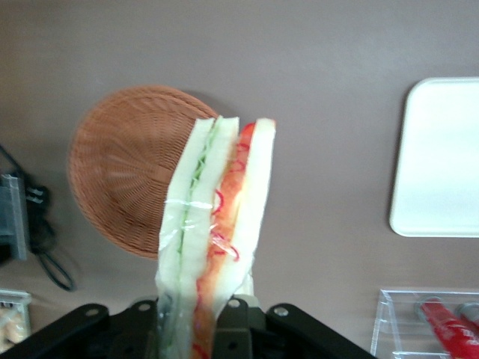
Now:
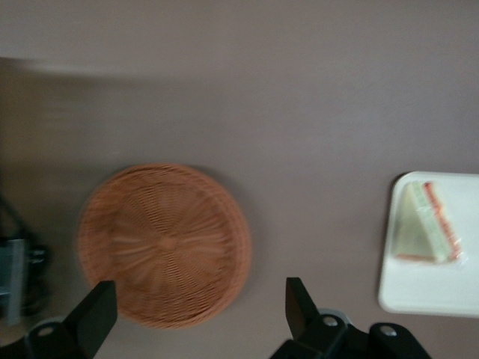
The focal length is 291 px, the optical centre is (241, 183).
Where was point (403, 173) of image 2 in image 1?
[417, 82]
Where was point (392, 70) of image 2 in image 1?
out of view
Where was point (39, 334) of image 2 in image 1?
on the gripper
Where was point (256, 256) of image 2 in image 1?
hidden
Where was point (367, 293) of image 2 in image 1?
[377, 218]
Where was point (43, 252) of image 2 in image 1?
[42, 192]
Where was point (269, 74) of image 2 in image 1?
out of view
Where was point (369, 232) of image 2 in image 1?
[378, 152]
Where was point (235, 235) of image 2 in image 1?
hidden
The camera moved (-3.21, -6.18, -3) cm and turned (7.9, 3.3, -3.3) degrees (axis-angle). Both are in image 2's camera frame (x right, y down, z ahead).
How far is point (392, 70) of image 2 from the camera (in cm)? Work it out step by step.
In image 1: out of view, so can't triangulate
Depth ≈ 49.5 cm
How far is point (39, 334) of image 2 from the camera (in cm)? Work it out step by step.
In image 1: it moves with the camera, so can't triangulate
Depth ≈ 9.4 cm
